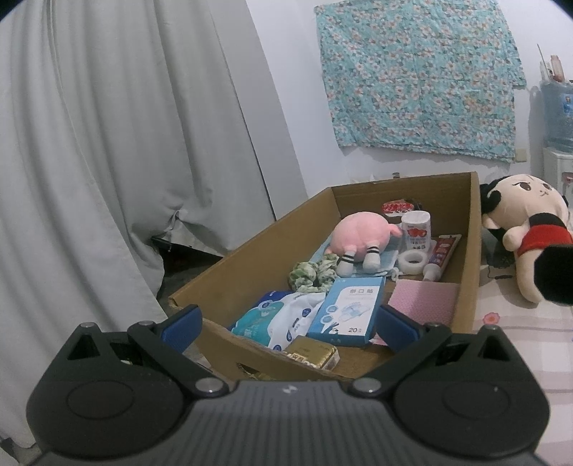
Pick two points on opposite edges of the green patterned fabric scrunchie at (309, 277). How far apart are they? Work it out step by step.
Physical span ≈ 6.9 cm
Edges: (289, 274), (335, 272)
Span in pixels = √((335 - 289)² + (274 - 272)²) = 46 px
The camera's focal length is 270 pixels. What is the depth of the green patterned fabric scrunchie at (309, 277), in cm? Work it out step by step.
Depth = focal length · physical span / span in pixels = 270 · 6.9 / 46 = 40.5 cm
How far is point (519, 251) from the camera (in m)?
0.239
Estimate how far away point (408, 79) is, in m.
1.305
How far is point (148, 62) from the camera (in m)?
1.042
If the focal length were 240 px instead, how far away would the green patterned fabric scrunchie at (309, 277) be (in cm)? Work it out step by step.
Depth = focal length · physical span / span in pixels = 240 · 6.9 / 46 = 36.0 cm
